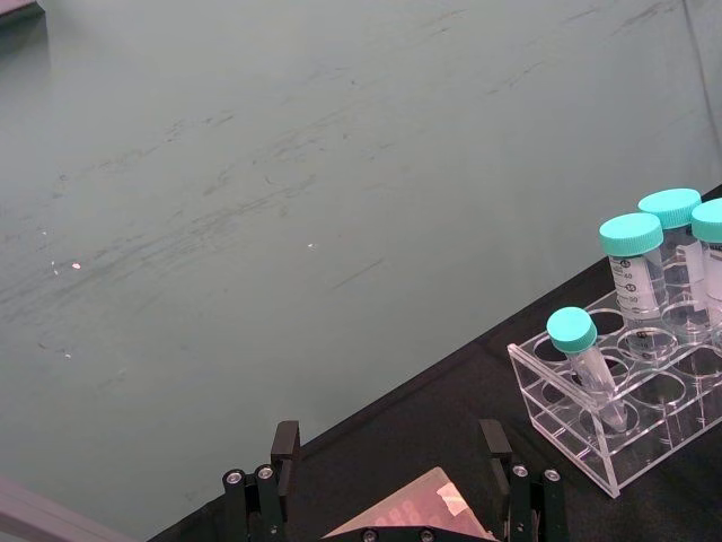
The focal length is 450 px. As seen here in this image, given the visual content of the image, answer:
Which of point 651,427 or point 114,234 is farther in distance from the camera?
point 114,234

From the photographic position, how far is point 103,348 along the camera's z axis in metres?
0.659

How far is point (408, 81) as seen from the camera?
73.5 centimetres

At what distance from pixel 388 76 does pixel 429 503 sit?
61.4cm

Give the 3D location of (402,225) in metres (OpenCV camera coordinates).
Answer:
(0.069, -0.069, 0.788)

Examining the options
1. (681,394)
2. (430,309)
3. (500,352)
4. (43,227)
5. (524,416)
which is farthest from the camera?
(430,309)

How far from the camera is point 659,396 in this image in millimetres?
340

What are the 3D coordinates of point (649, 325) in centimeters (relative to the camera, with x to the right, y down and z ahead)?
(19.4, 4.2, 29.8)

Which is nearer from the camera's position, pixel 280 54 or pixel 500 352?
pixel 500 352

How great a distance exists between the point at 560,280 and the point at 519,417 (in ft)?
1.931

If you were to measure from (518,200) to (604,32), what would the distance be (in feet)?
1.155

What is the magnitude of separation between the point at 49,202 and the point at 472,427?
618mm

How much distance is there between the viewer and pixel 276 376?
763 millimetres

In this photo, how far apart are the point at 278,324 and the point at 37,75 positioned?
48.0cm

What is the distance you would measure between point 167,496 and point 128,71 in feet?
2.178

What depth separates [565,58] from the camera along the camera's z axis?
2.689 feet

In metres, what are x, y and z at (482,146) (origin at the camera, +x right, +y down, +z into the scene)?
(0.217, -0.215, 0.807)

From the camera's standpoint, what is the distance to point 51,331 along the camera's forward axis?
632 mm

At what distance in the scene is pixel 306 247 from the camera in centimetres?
73.7

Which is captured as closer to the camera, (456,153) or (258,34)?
(258,34)

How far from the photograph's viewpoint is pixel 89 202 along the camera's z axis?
0.621 m

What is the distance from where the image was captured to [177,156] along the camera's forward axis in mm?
646

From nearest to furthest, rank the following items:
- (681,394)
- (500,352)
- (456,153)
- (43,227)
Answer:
(681,394), (500,352), (43,227), (456,153)
